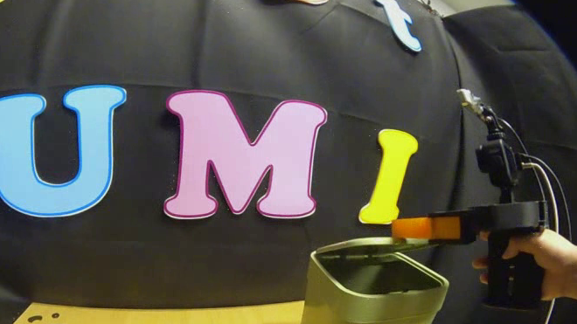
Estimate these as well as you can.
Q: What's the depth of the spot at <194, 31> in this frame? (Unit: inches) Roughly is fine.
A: 20 inches
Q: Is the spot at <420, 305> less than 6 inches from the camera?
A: no
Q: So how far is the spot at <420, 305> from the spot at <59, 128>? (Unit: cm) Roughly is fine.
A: 71 centimetres
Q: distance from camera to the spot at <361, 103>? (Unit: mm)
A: 661 millimetres
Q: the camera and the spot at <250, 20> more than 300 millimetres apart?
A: yes
